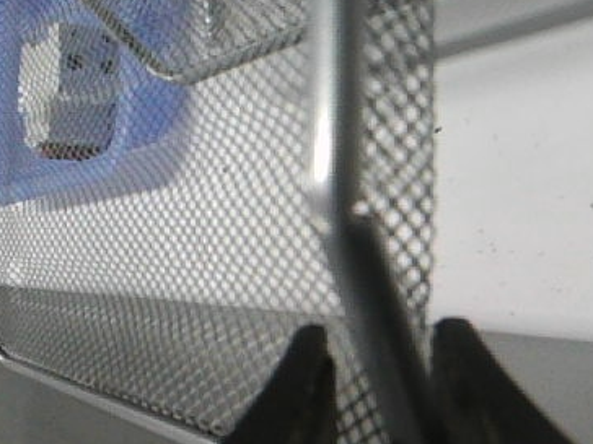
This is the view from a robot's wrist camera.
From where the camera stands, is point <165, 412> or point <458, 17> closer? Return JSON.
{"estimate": "point <165, 412>"}
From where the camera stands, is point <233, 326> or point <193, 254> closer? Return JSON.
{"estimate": "point <233, 326>"}
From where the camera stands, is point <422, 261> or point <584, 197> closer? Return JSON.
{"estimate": "point <584, 197>"}
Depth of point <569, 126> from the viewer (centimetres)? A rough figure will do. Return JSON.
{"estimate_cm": 21}
